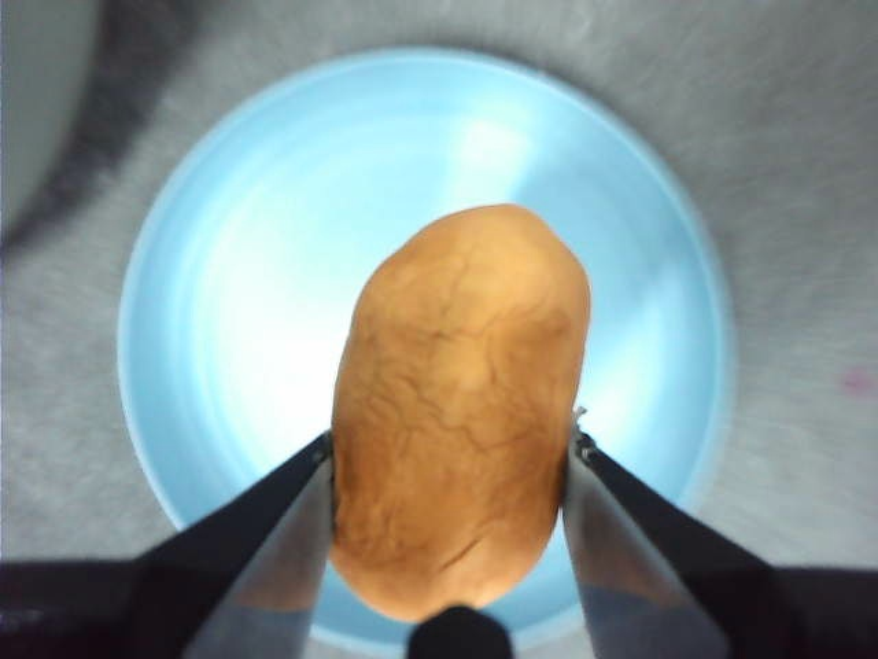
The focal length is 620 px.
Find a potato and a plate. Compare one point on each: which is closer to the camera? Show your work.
Potato: pixel (461, 360), depth: about 10.7 cm
Plate: pixel (266, 232), depth: about 21.7 cm
Compare the depths: 10.7 < 21.7
Closer to the camera: potato
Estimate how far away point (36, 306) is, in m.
0.232
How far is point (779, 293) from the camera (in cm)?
22.0
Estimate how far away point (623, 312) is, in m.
0.217
